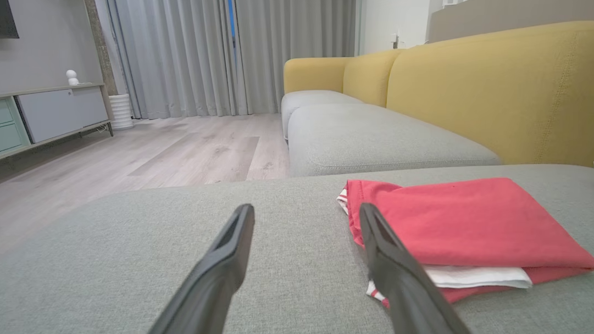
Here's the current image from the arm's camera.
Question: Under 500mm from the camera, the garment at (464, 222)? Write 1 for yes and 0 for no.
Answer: 1

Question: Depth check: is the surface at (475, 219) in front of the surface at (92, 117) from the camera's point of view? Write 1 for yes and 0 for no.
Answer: 1

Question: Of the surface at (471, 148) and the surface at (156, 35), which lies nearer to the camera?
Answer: The surface at (471, 148).

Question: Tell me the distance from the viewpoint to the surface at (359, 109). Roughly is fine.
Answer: 1311mm.

